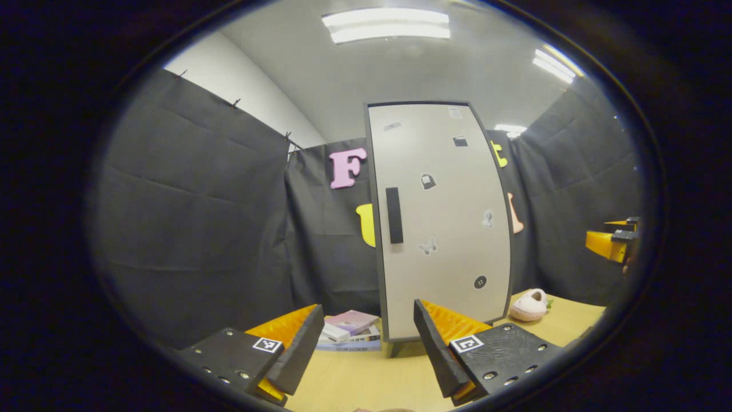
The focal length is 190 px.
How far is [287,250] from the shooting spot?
109.5 cm

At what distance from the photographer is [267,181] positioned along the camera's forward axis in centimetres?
109.8

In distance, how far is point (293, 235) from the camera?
113.8cm

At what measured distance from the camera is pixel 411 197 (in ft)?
1.436

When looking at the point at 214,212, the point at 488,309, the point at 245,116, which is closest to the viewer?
the point at 488,309

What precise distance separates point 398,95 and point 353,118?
87.2 centimetres

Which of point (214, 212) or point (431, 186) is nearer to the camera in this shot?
point (431, 186)

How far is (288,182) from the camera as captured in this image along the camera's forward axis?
127.6 centimetres

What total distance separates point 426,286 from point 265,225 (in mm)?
980

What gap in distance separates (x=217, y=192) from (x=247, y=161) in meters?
0.339

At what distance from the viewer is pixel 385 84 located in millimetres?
1844

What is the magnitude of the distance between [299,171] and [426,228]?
1209 millimetres

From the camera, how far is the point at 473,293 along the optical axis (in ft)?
1.202

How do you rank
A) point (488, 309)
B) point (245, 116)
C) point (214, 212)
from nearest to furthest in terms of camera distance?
point (488, 309) → point (214, 212) → point (245, 116)

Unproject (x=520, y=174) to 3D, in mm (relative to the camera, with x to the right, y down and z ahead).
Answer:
(1102, -272, 936)

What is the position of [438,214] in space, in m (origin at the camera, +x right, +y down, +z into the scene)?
(0.177, 0.019, 0.418)

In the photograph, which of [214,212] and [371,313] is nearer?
[214,212]

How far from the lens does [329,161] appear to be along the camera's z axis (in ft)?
4.482

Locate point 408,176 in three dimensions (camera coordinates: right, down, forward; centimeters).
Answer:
(10.8, -9.1, 45.1)

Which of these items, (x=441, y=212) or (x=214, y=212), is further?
(x=214, y=212)

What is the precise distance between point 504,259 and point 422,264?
0.236m

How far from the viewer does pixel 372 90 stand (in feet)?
6.457

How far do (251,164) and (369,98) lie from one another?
201.3cm
